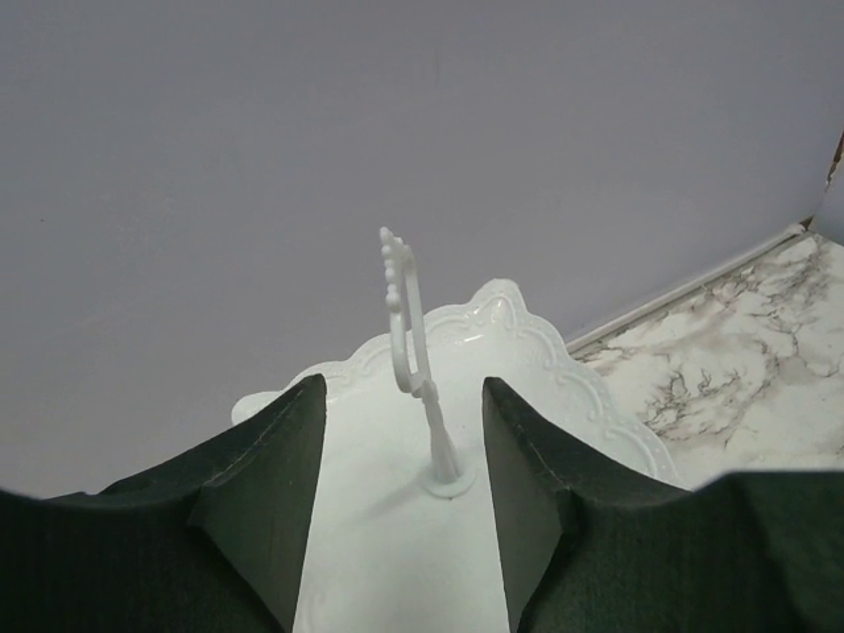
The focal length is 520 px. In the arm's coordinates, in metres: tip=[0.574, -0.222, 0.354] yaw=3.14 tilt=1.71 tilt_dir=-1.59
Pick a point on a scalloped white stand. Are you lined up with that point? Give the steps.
Scalloped white stand: pixel (400, 561)
Spot straight below the gripper: (427, 512)
Offset right in the picture ≈ -0.011 m
Offset up in the picture ≈ -0.018 m
Picture right, in the arm's axes = (cos(yaw), sin(yaw)) = (cos(3.14), sin(3.14)) = (-1.000, 0.002)
Picture up, in the arm's axes = (-sin(yaw), cos(yaw)) = (-0.002, -1.000)
Move = offset right × picture right + offset up × picture up = -0.011 × (-1.000, 0.002) + (-0.018) × (-0.002, -1.000) = (0.011, 0.018) m
New position = tip + move = (0.574, -0.222) + (0.011, 0.018) = (0.585, -0.204) m
Length of the move = √(0.011² + 0.018²) = 0.021 m
Lined up (within 0.02 m)? 0.021 ≥ 0.02, so no
